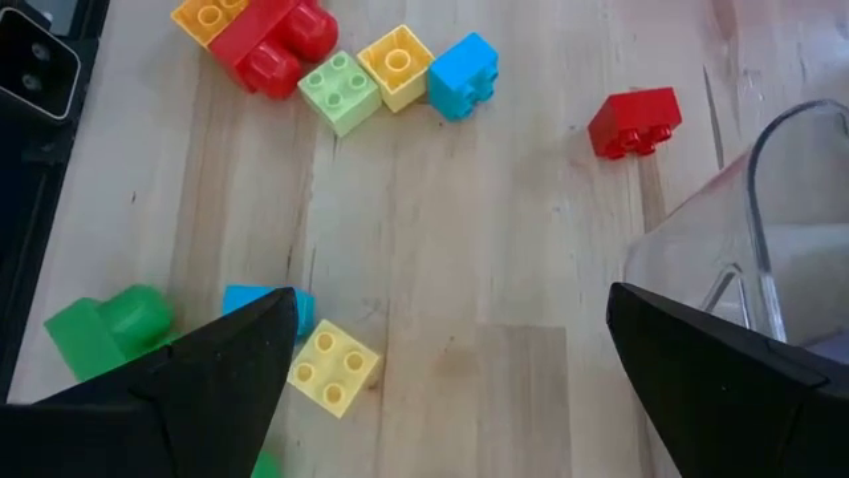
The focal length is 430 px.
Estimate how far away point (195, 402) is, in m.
0.066
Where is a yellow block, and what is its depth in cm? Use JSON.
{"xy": [332, 365], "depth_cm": 19.2}
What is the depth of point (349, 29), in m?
0.260
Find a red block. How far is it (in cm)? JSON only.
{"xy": [634, 122], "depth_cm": 20.6}
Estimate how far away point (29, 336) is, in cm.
21.7
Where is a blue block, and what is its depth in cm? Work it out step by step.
Position in the image: (463, 73)
Endpoints: (431, 104), (495, 49)
Apparent size = √((495 - 431)² + (104 - 49)²) = 84 px
True size ≈ 4.4 cm
Depth = focal length × true size / apparent size = 430 × 4.4 / 84 = 22.5 cm
